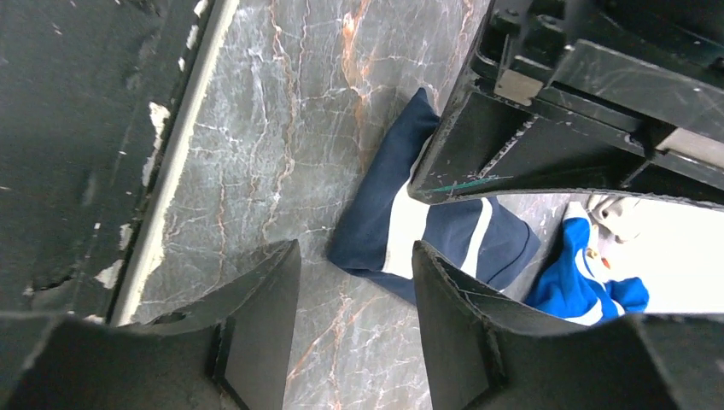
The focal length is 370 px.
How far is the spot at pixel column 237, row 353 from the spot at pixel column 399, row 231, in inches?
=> 4.4 in
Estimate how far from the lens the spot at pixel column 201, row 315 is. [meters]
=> 0.074 m
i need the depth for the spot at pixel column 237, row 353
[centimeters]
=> 7.1 cm
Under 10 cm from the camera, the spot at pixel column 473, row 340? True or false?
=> true
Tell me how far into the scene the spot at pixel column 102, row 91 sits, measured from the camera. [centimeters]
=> 9.6 cm
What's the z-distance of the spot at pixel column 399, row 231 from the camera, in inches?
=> 6.8 in
